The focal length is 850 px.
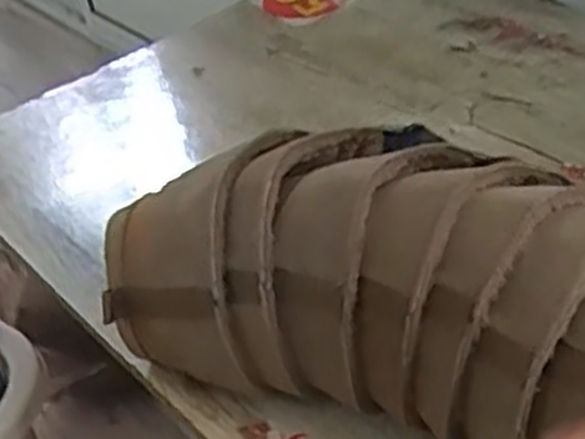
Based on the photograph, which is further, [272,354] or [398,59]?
[398,59]

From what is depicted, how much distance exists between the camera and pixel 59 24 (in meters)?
2.758

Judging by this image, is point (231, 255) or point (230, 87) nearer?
point (231, 255)

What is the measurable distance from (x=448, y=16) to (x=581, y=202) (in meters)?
0.537

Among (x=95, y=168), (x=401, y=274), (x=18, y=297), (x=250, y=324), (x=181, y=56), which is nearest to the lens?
(x=401, y=274)

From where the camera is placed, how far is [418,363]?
456mm

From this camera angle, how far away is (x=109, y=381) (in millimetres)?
1279

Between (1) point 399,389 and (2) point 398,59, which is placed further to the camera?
(2) point 398,59

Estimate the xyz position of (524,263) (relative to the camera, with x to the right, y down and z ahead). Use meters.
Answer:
(0.118, 0.023, 0.426)

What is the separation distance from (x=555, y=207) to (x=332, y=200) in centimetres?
12.6

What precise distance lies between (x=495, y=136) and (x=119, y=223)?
1.177 ft

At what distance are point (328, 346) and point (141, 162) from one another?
41.6cm

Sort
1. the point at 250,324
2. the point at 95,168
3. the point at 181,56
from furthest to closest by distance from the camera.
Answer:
the point at 181,56
the point at 95,168
the point at 250,324

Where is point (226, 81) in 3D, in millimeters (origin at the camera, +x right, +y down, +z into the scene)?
(-68, -143, 905)

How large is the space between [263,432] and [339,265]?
0.136m

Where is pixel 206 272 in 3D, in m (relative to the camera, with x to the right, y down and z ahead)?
(-0.050, 0.031, 0.505)

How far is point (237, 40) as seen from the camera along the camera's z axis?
0.951 m

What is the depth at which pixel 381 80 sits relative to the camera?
0.849 meters

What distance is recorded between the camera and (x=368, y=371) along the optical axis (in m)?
0.480

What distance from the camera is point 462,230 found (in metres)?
0.454

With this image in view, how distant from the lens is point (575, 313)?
407 mm

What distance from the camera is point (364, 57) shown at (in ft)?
2.918

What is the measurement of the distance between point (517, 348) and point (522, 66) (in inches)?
19.45
